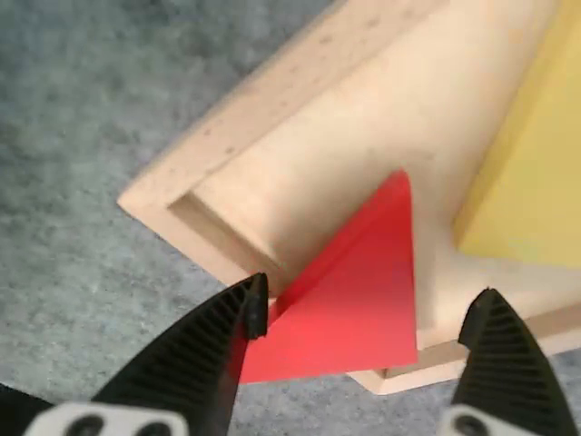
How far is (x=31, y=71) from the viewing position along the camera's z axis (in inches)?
3.66

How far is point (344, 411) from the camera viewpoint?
18.5 cm

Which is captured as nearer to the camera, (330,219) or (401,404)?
(330,219)

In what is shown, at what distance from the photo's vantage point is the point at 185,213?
0.111 meters

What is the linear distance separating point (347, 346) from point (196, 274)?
0.178 feet

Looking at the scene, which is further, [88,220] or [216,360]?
[88,220]

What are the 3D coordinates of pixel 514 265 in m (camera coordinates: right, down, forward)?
(0.064, 0.015, 0.117)

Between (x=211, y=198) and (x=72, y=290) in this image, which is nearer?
(x=211, y=198)

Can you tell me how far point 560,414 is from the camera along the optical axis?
0.076m

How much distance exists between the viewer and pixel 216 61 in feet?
0.288

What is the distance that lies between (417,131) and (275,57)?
35 millimetres

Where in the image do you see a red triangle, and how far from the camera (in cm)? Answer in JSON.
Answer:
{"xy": [355, 291], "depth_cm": 11.6}

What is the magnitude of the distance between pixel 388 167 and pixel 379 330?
0.181 ft

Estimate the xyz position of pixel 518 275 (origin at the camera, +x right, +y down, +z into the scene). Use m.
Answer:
(0.067, 0.018, 0.119)

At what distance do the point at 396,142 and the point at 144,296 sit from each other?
9.9 centimetres

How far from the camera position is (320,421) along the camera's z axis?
7.56 inches

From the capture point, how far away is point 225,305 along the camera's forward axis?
0.347 ft

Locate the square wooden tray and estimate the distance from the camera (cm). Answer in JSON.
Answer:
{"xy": [271, 135], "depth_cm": 9.8}

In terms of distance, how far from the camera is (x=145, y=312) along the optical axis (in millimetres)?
148
